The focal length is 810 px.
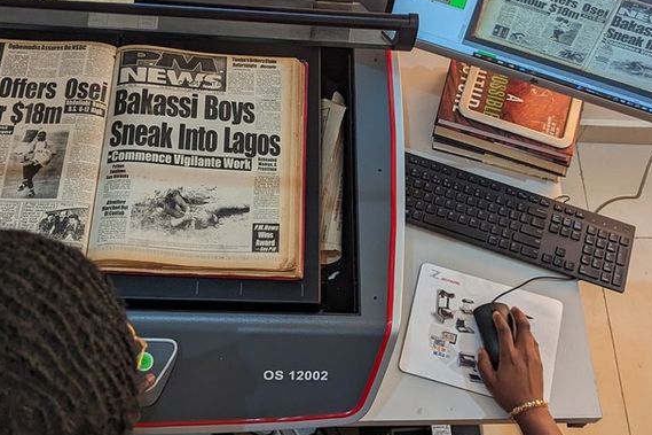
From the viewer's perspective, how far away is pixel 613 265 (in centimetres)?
128

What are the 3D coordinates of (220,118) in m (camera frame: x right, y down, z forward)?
(-0.13, -0.12, 1.00)

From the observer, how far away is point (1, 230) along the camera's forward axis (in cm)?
54

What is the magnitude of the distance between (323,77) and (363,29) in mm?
150

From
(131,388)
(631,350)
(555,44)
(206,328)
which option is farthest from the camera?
(631,350)

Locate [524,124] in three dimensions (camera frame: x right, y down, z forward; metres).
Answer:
(0.30, -0.14, 1.27)

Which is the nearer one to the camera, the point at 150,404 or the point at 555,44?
the point at 150,404

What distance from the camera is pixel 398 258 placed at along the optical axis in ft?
3.25

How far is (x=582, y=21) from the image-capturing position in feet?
3.51

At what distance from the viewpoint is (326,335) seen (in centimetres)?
95

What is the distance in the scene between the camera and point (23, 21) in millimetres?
949

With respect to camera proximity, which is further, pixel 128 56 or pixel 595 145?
pixel 595 145

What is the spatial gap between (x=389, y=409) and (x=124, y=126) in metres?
0.51

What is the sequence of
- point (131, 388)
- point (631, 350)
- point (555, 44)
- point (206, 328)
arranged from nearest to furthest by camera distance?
point (131, 388) → point (206, 328) → point (555, 44) → point (631, 350)

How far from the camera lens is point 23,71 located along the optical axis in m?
0.99

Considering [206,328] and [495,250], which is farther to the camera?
[495,250]

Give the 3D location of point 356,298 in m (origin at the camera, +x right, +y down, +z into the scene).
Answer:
(0.04, 0.10, 0.97)

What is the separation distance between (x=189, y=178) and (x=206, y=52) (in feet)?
0.62

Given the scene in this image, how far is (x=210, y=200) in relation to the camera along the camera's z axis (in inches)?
37.8

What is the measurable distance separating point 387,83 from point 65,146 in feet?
1.40

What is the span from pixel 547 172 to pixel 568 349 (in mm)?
275

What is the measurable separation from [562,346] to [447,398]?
195mm

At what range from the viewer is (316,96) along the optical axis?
1037 mm
